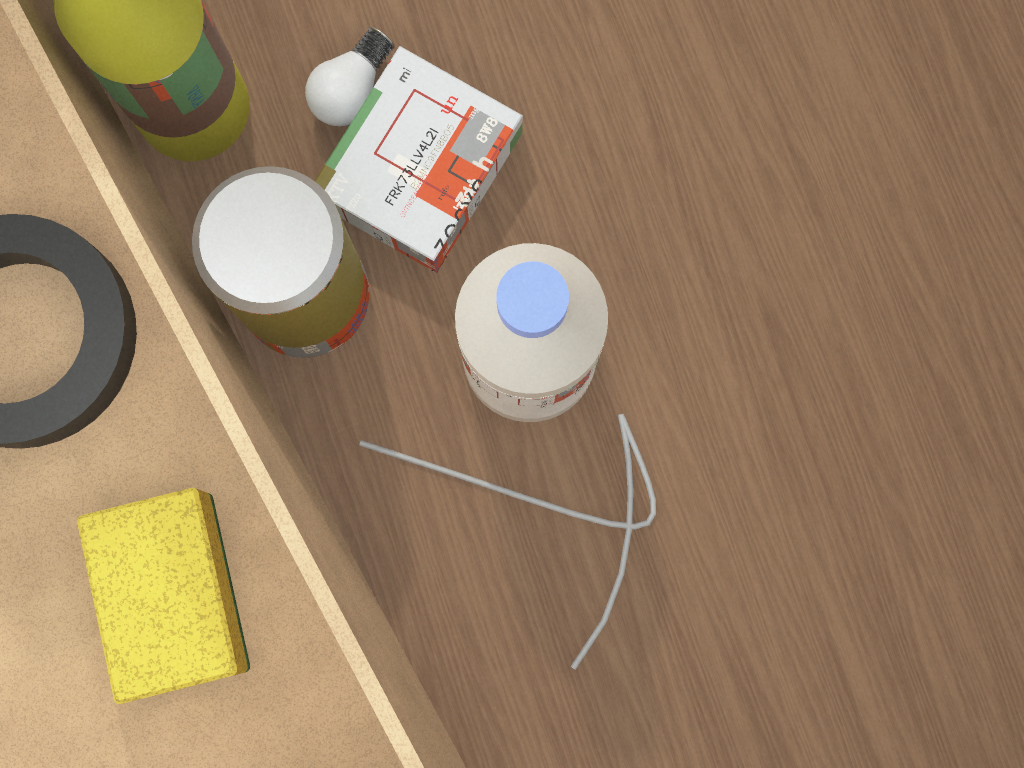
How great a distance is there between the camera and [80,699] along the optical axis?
0.722 m

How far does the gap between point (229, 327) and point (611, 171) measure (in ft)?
0.699

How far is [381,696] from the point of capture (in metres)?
0.558

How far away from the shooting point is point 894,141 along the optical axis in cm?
76.6

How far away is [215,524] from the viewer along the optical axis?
724 millimetres

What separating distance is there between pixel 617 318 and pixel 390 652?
21.0 cm

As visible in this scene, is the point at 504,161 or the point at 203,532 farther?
the point at 504,161

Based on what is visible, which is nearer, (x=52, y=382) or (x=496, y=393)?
(x=496, y=393)

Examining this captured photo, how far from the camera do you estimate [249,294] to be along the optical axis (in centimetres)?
63.0

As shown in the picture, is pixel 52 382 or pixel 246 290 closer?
pixel 246 290

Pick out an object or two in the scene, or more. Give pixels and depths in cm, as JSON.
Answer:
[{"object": "box", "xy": [419, 158], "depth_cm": 73.5}, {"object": "can", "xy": [281, 261], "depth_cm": 63.2}]

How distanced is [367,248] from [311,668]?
0.215m

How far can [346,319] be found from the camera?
2.332ft

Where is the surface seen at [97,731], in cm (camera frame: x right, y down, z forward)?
(-20.4, 17.1, 72.0)

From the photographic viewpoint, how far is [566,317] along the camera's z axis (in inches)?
24.49

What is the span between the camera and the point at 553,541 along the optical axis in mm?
736

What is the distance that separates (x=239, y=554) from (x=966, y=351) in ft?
1.257

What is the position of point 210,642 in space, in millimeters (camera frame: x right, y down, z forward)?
(-142, 122, 689)
